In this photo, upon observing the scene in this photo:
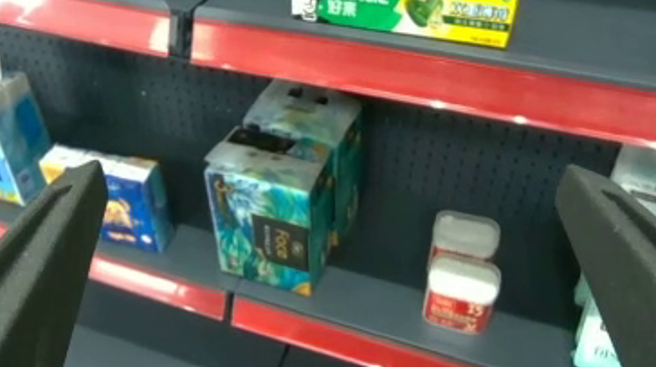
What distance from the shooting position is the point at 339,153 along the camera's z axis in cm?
72.8

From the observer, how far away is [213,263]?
798mm

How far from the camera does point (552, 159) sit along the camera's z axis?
31.12 inches

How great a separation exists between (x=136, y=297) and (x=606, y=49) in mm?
956

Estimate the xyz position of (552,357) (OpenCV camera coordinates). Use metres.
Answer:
(0.269, 0.210, 0.720)

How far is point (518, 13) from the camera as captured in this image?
0.536 m

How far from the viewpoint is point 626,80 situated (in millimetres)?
446

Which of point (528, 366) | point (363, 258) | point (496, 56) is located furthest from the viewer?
point (363, 258)

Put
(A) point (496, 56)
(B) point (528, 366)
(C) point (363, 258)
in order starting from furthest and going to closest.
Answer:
(C) point (363, 258)
(B) point (528, 366)
(A) point (496, 56)

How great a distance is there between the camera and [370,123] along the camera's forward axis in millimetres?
838

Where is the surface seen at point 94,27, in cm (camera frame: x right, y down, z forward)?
(-21.8, -14.6, 54.8)

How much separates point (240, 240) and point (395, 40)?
348mm

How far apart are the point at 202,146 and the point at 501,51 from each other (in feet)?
1.952

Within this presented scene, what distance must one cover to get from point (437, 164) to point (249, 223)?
288 mm

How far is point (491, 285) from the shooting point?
0.706 metres

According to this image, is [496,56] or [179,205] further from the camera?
[179,205]

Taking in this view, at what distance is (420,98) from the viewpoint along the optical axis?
1.587 ft

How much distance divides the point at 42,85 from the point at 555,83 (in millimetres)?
855

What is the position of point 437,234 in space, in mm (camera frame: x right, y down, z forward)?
(139, 66, 765)

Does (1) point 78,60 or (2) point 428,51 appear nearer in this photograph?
(2) point 428,51

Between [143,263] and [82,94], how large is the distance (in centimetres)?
35.5

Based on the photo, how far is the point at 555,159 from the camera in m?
0.791

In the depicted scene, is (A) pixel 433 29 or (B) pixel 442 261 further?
(B) pixel 442 261
